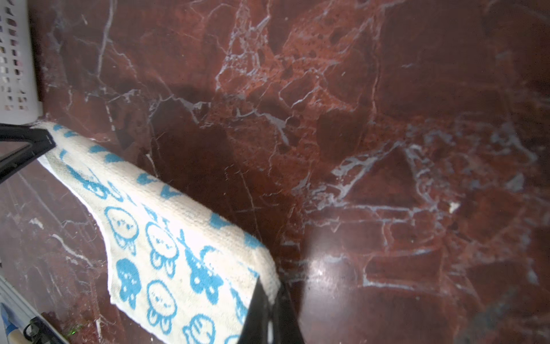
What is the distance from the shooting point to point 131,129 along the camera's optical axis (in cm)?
21.6

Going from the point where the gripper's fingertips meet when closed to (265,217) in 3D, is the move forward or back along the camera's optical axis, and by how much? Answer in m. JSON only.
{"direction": "forward", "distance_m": 0.075}

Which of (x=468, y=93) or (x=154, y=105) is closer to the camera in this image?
(x=468, y=93)

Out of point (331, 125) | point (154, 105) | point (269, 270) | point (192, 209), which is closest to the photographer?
point (269, 270)

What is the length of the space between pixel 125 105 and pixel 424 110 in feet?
0.89

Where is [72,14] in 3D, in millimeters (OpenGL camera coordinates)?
(-223, 170, -221)

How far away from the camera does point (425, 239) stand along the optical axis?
4.98 inches

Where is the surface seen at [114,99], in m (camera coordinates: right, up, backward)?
(-0.173, 0.078, -0.219)

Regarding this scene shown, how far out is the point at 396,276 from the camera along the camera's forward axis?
137 millimetres

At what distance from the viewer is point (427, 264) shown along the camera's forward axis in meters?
0.13

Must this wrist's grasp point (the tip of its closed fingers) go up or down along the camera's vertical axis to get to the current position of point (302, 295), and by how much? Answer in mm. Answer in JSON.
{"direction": "down", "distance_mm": 49}

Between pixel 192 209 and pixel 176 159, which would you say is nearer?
pixel 192 209

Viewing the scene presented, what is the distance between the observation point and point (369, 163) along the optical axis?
132 millimetres

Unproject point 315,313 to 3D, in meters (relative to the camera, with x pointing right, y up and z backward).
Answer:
(0.041, -0.113, -0.167)

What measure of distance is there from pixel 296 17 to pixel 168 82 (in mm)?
128

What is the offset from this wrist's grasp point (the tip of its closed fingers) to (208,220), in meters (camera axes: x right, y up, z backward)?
(-0.031, 0.026, -0.011)

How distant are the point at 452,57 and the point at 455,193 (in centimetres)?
7.3

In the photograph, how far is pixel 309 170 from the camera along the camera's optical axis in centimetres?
14.8

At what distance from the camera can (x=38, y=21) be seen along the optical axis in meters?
0.25

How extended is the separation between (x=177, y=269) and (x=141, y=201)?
102 millimetres

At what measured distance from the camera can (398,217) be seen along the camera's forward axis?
130 mm

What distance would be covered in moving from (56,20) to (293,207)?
0.35 metres

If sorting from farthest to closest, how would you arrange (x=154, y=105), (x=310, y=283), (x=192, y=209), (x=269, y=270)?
(x=154, y=105) > (x=310, y=283) > (x=192, y=209) > (x=269, y=270)

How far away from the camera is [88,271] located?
0.31 meters

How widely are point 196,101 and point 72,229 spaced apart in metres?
0.32

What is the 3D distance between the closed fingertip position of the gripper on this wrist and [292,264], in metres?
0.08

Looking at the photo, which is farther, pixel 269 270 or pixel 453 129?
pixel 453 129
